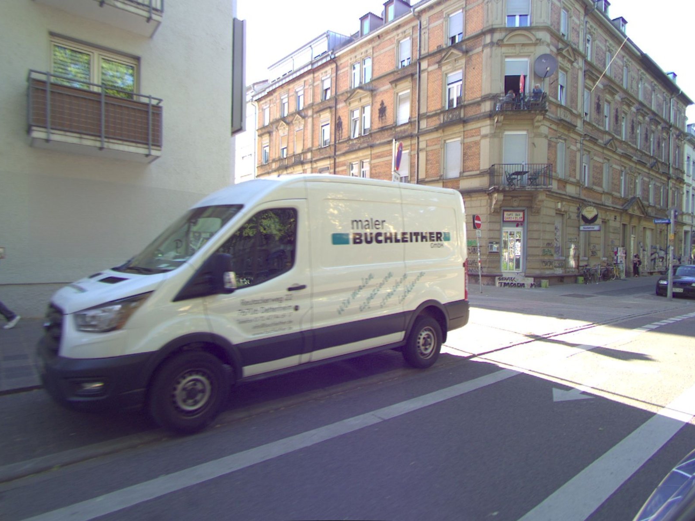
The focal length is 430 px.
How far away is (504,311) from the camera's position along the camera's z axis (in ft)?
38.2

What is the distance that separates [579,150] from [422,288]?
73.6ft

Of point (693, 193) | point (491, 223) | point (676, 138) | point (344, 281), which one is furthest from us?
point (693, 193)

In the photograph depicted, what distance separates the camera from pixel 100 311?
3536mm

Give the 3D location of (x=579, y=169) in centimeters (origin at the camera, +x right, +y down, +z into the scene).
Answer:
(1283, -482, 2406)

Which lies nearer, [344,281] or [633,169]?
[344,281]

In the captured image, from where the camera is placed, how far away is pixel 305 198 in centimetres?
463

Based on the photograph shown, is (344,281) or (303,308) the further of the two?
(344,281)

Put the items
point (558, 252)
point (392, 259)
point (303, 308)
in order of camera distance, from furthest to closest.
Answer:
point (558, 252) > point (392, 259) > point (303, 308)

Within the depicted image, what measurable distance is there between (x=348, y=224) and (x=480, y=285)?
54.4ft

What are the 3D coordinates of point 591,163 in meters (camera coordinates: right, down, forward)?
(14.46, -5.57, 25.82)

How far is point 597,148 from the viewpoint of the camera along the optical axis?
85.6 ft

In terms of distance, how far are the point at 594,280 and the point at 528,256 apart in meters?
5.95

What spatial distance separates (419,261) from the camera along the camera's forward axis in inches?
228

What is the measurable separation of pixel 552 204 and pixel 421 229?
61.8 ft

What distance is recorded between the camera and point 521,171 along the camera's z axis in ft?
69.6

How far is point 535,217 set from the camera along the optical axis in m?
21.5

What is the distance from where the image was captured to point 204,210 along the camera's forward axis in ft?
15.0

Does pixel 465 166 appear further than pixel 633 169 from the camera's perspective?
No

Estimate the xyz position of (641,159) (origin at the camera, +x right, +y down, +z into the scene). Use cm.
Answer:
(2089, -693, 3102)

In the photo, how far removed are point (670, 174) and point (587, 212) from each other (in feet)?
61.0

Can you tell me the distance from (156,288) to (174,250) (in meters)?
0.40

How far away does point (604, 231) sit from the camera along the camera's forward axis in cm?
2786
